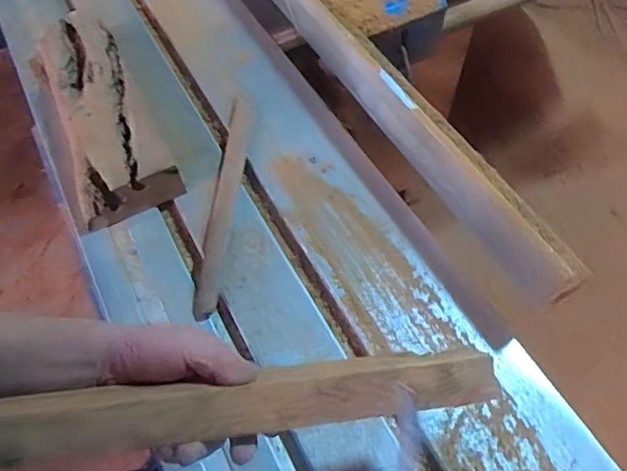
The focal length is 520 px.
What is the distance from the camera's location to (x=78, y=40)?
0.738 meters

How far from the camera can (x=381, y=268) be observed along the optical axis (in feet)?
1.944

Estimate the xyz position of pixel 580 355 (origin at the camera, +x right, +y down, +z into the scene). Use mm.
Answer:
(791, 355, 1533)

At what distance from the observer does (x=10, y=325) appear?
15.55 inches

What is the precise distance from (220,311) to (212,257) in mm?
69

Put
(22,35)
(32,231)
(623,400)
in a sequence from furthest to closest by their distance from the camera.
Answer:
(32,231) > (623,400) > (22,35)

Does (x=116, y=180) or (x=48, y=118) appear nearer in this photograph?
(x=116, y=180)

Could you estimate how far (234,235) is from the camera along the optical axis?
2.016 ft

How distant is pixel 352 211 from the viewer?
0.646 meters

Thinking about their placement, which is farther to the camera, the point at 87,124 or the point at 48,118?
the point at 48,118

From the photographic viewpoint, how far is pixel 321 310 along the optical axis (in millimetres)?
584

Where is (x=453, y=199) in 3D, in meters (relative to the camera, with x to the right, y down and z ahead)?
(0.175, -0.045, 0.645)

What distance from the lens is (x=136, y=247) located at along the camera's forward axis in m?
0.616

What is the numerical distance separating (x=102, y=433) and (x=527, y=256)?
1.543 feet

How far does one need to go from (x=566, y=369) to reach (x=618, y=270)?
33.0cm

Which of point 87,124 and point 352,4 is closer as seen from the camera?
point 87,124

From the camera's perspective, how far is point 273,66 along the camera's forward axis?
0.775 m

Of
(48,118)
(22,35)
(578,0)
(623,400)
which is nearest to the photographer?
(48,118)

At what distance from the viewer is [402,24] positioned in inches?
30.55

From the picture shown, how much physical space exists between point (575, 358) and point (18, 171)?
1862 mm

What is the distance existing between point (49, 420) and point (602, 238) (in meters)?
1.551

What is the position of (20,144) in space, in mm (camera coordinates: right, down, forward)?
(-979, -305, 1719)

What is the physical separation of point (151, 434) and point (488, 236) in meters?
0.443
